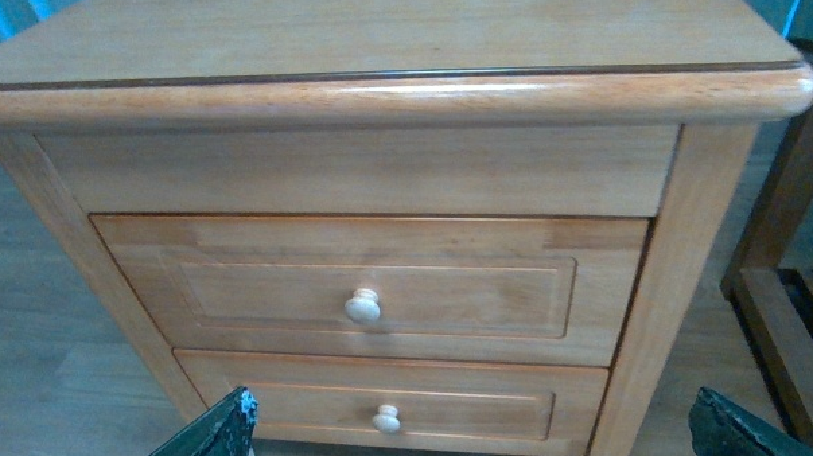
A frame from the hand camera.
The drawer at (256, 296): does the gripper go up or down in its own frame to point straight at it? Down.
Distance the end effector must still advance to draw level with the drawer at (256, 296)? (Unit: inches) Roughly 10.6 in.
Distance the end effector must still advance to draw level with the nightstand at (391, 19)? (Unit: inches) Roughly 11.5 in.
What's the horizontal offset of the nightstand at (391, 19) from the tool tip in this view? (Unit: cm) Left 2.6 cm.
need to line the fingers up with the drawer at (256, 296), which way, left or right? Left.
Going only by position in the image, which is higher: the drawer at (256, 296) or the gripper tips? The drawer at (256, 296).
